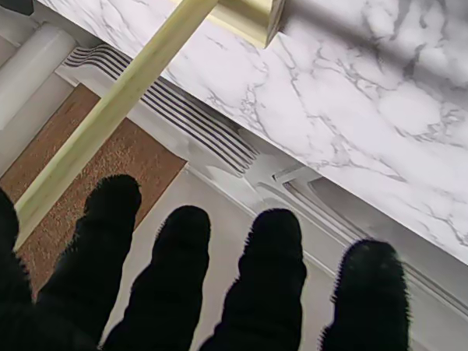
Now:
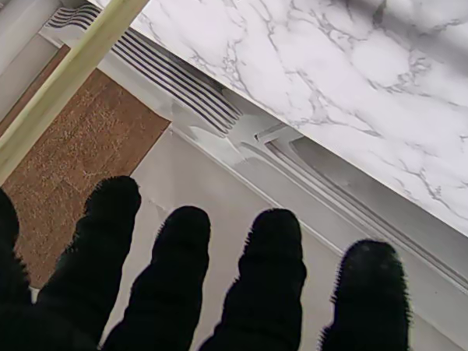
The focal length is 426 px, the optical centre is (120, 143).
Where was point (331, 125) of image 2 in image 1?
[353, 168]
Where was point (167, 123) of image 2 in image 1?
[183, 162]
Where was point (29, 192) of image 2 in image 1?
[44, 232]
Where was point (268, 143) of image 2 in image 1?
[286, 183]
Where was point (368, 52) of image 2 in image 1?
[397, 102]
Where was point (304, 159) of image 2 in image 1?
[324, 201]
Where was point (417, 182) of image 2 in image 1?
[444, 228]
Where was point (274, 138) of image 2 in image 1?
[292, 179]
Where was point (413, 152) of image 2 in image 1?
[442, 199]
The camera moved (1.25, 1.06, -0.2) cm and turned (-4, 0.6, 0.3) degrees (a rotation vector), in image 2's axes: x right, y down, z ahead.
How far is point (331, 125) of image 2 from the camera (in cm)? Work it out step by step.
Same point in image 1: (353, 168)
Lens distortion: small
Corrected for the turn = (353, 168) rotated by (4, -0.6, -0.3) degrees = (347, 137)
Disparity in x = 347 - 331 = 16 px
Pixels from centre = 347 - 120 = 227 px
Depth = (focal length * move right - pixels from centre * move ahead) / disparity = (426 * 1.25 - 227 * (-0.2)) / 16 = (532.5 - (-45.4)) / 16 = 577.9 / 16 = 36.1 cm
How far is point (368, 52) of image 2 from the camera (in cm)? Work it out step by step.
Same point in image 1: (397, 102)
Lens distortion: small
Corrected for the turn = (397, 102) rotated by (4, -0.6, -0.3) degrees = (393, 71)
Disparity in x = 393 - 368 = 25 px
Pixels from centre = 393 - 120 = 273 px
Depth = (focal length * move right - pixels from centre * move ahead) / disparity = (426 * 1.25 - 273 * (-0.2)) / 25 = (532.5 - (-54.6)) / 25 = 587.1 / 25 = 23.5 cm
